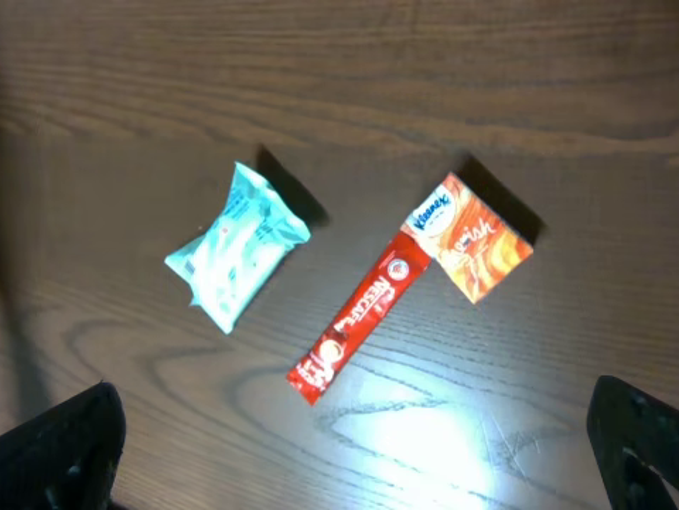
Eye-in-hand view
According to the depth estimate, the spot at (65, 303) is 49 cm from the camera.
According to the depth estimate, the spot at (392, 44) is 33 cm from the camera.
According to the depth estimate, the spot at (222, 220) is 36 cm from the camera.
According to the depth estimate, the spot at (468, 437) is 33 cm from the camera.
